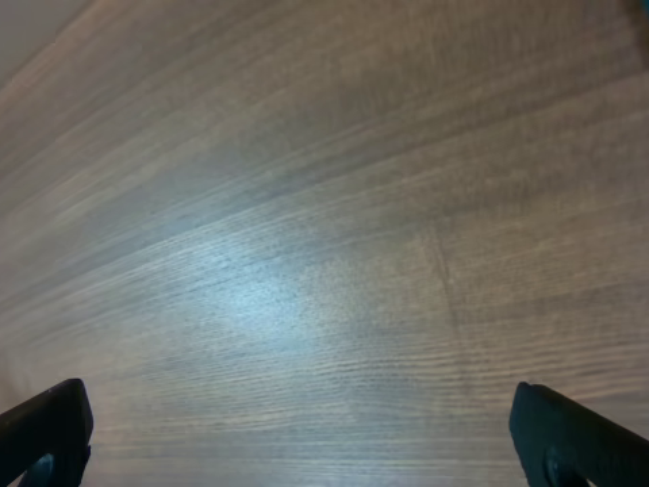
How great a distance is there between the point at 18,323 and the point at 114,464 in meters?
0.191

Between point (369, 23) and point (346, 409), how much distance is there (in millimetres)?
234

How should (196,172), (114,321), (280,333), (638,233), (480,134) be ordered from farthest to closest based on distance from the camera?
1. (114,321)
2. (196,172)
3. (280,333)
4. (480,134)
5. (638,233)

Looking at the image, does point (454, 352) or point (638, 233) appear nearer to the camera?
point (638, 233)

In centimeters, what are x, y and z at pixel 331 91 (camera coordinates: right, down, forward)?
(0.4, -9.5, 27.2)

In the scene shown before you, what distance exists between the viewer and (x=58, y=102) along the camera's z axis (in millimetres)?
407

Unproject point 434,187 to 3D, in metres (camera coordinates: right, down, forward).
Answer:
(0.061, -0.031, 0.244)

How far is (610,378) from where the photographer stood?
0.680 ft

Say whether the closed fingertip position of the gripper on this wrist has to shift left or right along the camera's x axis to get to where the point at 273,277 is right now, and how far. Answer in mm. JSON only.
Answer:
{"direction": "left", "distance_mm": 31}

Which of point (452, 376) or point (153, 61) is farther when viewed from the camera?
point (153, 61)

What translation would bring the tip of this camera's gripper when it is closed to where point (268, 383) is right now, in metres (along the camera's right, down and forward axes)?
(-0.035, 0.061, 0.204)

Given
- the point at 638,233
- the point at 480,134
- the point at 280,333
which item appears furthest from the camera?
the point at 280,333

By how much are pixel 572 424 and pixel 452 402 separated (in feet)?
0.578

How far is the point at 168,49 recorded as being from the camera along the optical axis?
338 millimetres

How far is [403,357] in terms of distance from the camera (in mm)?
254

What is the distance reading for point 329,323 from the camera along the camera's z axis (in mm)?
276

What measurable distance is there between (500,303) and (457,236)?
4.1 cm

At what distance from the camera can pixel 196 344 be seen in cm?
32.9

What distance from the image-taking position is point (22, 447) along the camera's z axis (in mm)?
70

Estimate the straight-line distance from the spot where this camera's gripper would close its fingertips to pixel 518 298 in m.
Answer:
0.165

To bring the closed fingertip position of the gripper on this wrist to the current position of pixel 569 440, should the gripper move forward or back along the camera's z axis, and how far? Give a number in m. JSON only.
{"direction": "back", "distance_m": 0.017}

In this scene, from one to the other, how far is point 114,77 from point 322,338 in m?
0.286

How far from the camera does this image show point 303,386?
28.6 centimetres

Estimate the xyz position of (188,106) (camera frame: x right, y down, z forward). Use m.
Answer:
(-0.103, -0.104, 0.329)

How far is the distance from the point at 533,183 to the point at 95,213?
35.0 centimetres

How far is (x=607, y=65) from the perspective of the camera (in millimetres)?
206

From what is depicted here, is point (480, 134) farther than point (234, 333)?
No
